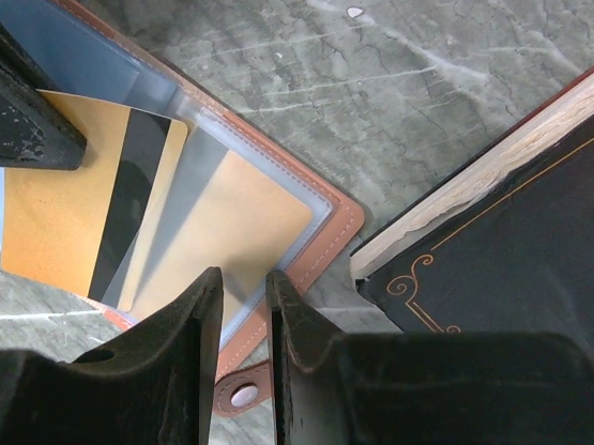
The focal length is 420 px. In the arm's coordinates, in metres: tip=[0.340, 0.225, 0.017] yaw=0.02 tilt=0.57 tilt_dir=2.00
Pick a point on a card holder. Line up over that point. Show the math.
Card holder: at (86, 57)
Where the gripper would land: (254, 266)
Gap right in the image ≈ -0.059 m
Gap up in the image ≈ 0.071 m
Image right, in the arm's axes = (cos(yaw), sin(yaw)) = (cos(0.02), sin(0.02)) = (1.000, 0.020)
Image up, in the arm's axes = (-sin(yaw), cos(yaw)) = (-0.020, 1.000)
Move = gap right × image right + gap up × image up = -0.059 × (1.000, 0.020) + 0.071 × (-0.020, 1.000) = (-0.060, 0.070) m
New position = tip + move = (0.340, 0.225) + (-0.060, 0.070) = (0.280, 0.295) m
Length of the move = √((-0.060)² + 0.070²) = 0.092 m
Lined up before the move (within 0.02 m)? 0.092 ≥ 0.02, so no
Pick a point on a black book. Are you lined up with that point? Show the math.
Black book: at (490, 254)
Where the gripper would land: (254, 266)
Gap right in the image ≈ 0.072 m
Gap up in the image ≈ 0.020 m
Image right, in the arm's axes = (cos(yaw), sin(yaw)) = (cos(0.02), sin(0.02)) = (1.000, 0.020)
Image up, in the arm's axes = (-sin(yaw), cos(yaw)) = (-0.020, 1.000)
Move = gap right × image right + gap up × image up = 0.072 × (1.000, 0.020) + 0.020 × (-0.020, 1.000) = (0.072, 0.021) m
New position = tip + move = (0.340, 0.225) + (0.072, 0.021) = (0.412, 0.246) m
Length of the move = √(0.072² + 0.021²) = 0.075 m
Lined up (within 0.02 m)? 0.075 ≥ 0.02, so no
